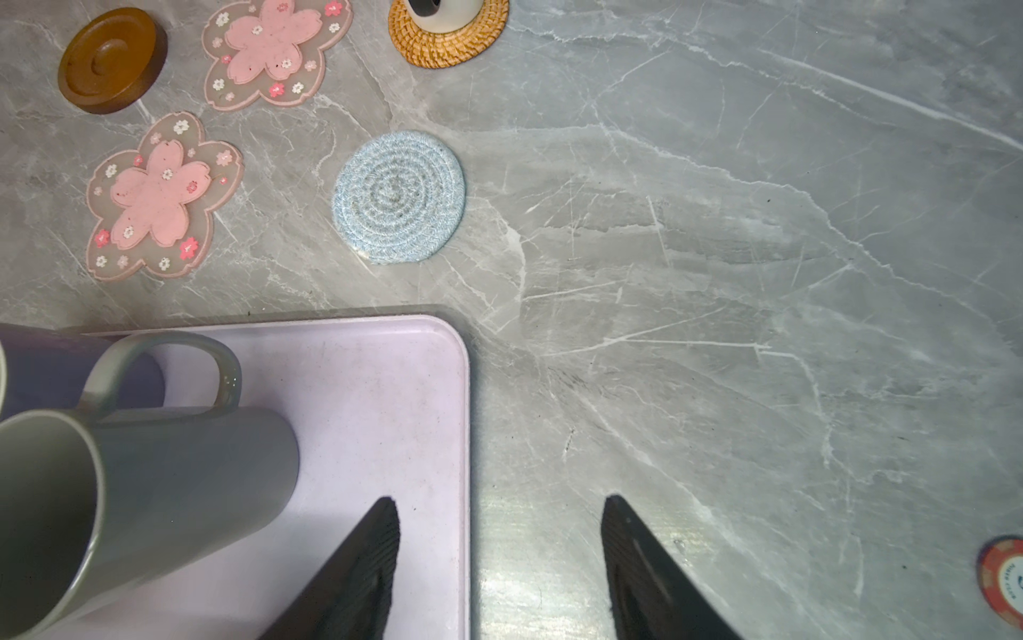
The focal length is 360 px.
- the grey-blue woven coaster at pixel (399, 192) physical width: 10.5 cm
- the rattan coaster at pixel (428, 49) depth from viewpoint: 30.4 cm
